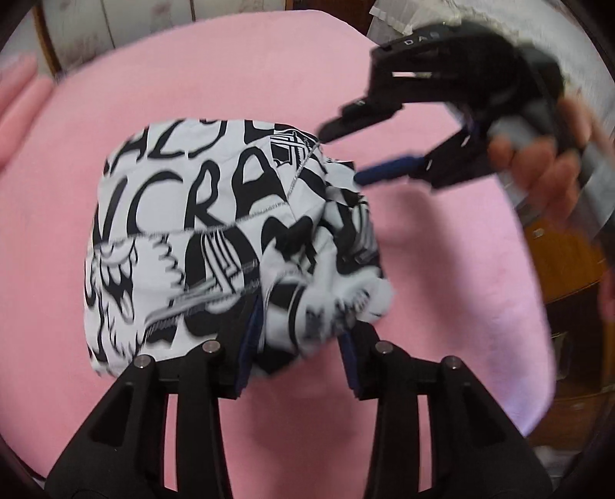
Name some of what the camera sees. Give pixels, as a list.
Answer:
- pink bedspread (269,77)
- black-and-white printed garment (231,238)

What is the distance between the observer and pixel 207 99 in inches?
15.18
